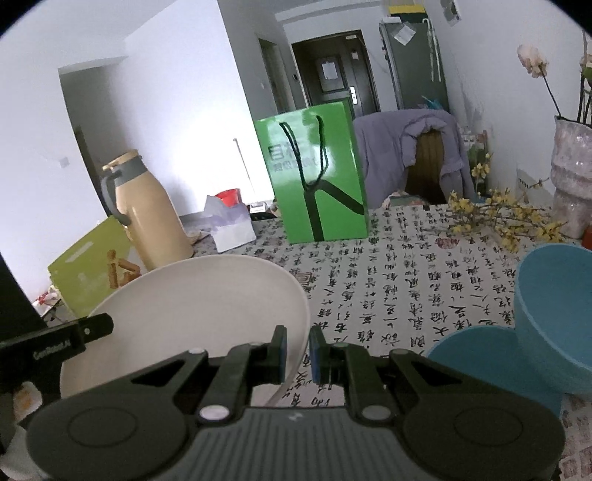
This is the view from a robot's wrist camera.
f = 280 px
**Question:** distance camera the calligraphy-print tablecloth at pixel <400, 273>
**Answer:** 0.438 m

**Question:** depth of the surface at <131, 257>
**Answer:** 0.565 m

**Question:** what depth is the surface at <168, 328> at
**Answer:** 0.212 m

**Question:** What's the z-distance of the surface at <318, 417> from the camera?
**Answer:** 0.056 m

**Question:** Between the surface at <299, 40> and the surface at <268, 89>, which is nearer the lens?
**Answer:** The surface at <268, 89>

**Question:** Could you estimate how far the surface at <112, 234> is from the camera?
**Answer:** 0.517 m

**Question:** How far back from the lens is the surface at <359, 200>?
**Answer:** 0.516 m

